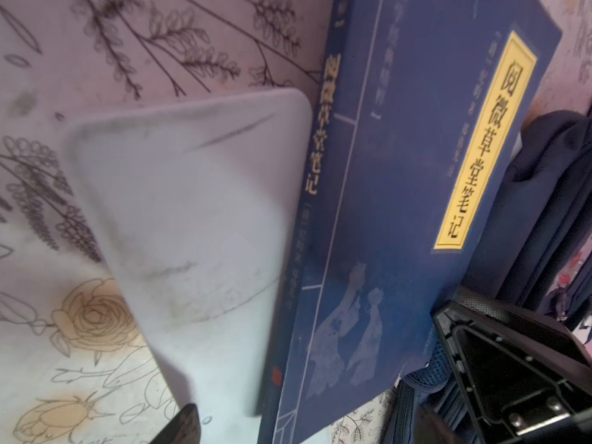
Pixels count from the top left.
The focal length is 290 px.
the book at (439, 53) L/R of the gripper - right
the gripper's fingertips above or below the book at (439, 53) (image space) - below
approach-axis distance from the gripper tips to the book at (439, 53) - 5.5 cm
